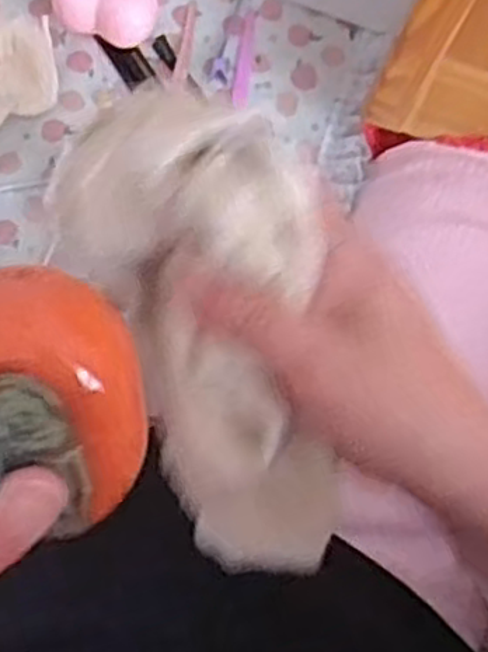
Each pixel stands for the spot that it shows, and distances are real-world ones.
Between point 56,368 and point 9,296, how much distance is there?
0.024 metres

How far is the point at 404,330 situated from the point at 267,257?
2.24 inches

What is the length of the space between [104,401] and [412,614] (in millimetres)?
349

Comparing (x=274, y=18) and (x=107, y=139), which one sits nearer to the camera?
(x=107, y=139)

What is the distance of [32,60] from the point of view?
2.015ft

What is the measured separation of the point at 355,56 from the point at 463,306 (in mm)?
216

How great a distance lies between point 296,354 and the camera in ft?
1.020

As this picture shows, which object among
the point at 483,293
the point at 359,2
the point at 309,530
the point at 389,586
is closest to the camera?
the point at 309,530

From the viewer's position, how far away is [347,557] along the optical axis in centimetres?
54.6

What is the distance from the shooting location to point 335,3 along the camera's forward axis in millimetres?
694

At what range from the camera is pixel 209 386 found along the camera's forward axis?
312 millimetres

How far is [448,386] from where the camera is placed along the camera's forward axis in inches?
12.60

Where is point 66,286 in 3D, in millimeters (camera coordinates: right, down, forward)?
(-48, -11, 246)

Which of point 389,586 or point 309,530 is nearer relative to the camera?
point 309,530

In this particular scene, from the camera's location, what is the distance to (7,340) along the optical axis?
231 millimetres

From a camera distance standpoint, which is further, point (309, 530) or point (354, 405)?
point (309, 530)

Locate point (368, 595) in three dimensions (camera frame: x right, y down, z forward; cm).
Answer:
(6.7, 14.7, 52.8)

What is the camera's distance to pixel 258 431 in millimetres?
312

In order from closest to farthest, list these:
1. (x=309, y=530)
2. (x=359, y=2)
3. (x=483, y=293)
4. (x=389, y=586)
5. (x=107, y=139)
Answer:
(x=107, y=139) → (x=309, y=530) → (x=389, y=586) → (x=483, y=293) → (x=359, y=2)

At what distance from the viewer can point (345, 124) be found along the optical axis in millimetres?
672

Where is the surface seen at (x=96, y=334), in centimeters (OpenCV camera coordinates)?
(-3.9, 0.2, 24.0)

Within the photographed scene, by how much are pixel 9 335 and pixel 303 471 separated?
15.0 centimetres

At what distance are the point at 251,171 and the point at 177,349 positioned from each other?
69mm
